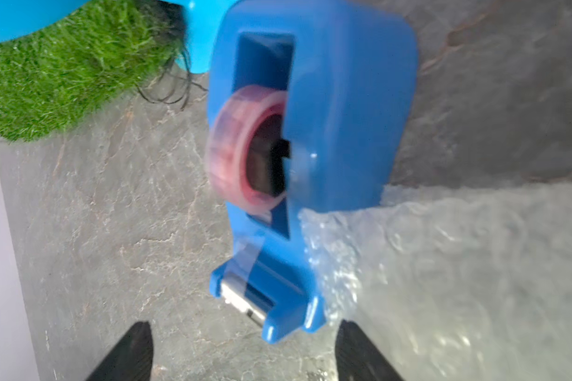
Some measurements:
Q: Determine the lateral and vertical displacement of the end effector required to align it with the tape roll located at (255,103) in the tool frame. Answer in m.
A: 0.004 m to the right, then 0.061 m up
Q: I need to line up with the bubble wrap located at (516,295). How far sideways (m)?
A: 0.085 m to the right
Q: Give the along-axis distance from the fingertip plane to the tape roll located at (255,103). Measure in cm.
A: 3.1 cm
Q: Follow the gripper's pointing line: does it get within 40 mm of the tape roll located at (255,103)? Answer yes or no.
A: no
